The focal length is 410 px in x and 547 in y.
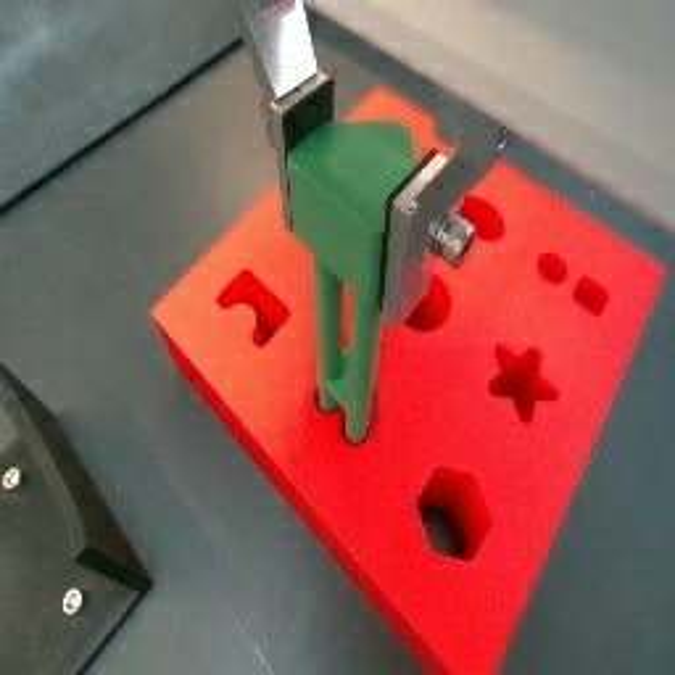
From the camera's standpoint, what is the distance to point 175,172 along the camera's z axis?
1.213 feet

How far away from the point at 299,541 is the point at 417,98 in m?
0.34

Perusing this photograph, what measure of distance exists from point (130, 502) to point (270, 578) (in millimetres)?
94

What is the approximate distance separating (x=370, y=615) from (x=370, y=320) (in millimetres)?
140

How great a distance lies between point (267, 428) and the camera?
0.21 m

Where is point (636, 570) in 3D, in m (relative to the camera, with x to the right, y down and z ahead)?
(0.174, 0.099, 0.231)

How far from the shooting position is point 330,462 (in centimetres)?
20.8

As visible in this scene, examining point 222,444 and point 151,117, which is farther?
point 151,117

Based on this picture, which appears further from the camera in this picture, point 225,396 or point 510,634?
point 225,396

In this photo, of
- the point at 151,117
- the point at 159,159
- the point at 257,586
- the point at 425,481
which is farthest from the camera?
the point at 151,117

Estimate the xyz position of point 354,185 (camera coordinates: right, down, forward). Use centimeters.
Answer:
(0.7, -3.3, 12.1)

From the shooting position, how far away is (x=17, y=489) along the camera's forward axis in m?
0.25

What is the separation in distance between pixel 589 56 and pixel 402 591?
0.17m

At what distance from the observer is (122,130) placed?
1.298 ft

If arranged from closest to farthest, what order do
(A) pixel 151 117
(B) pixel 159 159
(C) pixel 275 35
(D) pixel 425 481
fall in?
(C) pixel 275 35 → (D) pixel 425 481 → (B) pixel 159 159 → (A) pixel 151 117

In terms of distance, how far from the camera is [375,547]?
190 millimetres

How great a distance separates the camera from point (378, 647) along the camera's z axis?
21.6cm

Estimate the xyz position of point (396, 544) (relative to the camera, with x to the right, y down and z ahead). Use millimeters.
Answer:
(31, 72, 191)

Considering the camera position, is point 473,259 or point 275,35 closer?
point 275,35

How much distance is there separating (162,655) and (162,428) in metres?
0.10

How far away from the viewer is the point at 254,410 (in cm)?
21.9

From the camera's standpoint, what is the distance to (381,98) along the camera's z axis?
0.33 metres

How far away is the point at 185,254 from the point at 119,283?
0.172ft
